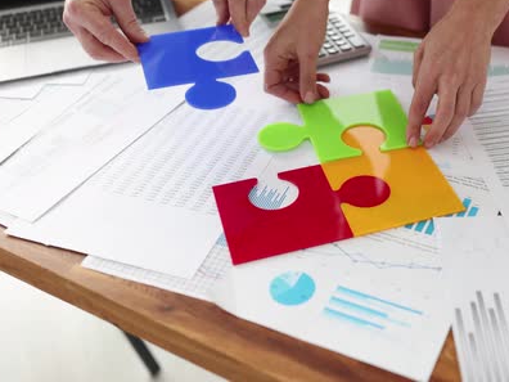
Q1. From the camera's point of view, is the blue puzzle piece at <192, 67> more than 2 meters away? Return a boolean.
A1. false

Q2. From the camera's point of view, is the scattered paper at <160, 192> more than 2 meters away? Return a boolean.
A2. false

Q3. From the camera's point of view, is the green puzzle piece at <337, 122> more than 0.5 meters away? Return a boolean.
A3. true

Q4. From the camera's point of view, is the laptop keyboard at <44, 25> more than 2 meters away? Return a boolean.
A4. false

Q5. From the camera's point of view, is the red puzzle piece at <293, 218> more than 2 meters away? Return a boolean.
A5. false

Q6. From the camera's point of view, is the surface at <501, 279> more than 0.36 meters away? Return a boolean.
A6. true

